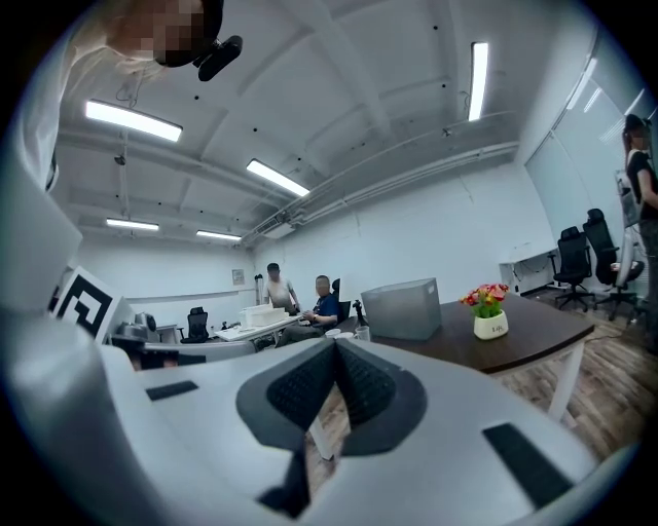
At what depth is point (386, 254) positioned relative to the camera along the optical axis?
3156 millimetres

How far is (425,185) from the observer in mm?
2779

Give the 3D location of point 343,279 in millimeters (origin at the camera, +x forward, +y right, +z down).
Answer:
(3620, 179, 420)

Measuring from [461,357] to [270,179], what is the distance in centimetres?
270.4

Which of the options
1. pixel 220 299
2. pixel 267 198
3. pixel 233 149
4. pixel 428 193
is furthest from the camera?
pixel 220 299

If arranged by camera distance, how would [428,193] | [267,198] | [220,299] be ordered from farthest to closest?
[220,299], [267,198], [428,193]

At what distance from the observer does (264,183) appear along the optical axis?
3.036 m

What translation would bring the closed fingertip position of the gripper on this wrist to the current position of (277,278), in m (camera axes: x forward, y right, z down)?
(2.232, -0.927, 0.212)

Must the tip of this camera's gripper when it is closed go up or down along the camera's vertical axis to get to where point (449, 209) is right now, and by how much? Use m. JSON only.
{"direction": "up", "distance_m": 1.086}

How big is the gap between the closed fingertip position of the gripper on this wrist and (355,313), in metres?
3.585

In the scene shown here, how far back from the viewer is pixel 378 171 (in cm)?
306.8

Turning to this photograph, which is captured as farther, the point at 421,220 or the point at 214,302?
the point at 214,302

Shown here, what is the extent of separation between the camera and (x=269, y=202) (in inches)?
134.68

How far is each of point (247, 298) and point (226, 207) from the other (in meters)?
3.195

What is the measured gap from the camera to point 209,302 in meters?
3.826

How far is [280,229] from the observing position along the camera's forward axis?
4077 millimetres

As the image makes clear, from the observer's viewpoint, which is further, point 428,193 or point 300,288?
point 300,288

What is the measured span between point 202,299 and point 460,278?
6.426 m

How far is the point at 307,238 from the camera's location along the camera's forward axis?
4253 millimetres

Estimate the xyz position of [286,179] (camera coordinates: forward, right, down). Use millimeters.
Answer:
(2193, -784, -1303)

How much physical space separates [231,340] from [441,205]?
3777 mm

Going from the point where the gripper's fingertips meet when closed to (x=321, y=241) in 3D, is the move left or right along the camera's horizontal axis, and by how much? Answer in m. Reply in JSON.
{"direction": "left", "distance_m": 0.387}

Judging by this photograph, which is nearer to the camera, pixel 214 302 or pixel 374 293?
pixel 374 293

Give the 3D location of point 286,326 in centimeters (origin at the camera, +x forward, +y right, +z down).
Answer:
(162.9, -56.5, 72.5)

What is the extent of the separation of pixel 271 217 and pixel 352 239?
6.473 ft

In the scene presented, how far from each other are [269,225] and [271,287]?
2.193 metres

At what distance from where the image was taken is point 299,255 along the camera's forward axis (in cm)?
437.5
